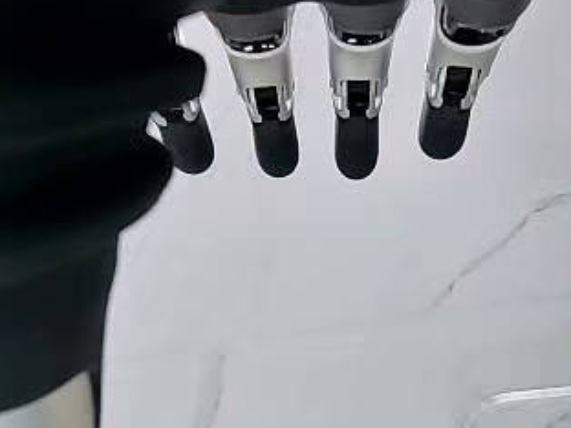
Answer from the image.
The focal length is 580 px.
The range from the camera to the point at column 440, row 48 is 6.2 inches.
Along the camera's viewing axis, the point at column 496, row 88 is 28.5 inches out.
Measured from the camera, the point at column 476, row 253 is 31.4 inches away.
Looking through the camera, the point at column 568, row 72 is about 27.5 inches away.
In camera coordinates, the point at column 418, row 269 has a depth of 32.0 inches.
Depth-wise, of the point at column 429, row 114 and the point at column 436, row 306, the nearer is the point at column 429, row 114.
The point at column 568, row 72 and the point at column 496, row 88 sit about 3.4 inches from each other.
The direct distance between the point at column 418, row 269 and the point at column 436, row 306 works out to 2.7 inches.
